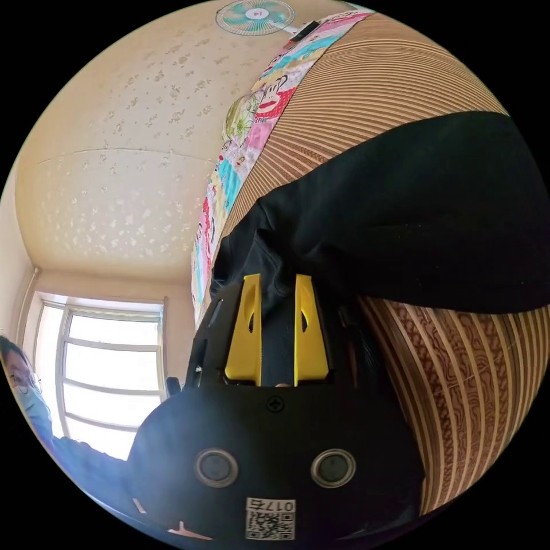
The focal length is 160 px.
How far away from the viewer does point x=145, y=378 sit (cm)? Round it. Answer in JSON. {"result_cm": 130}
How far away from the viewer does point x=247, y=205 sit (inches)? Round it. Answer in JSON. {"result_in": 16}
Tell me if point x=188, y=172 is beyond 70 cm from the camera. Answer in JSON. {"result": true}
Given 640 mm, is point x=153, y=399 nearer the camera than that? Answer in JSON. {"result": false}
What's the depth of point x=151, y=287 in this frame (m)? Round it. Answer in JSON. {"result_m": 1.74}
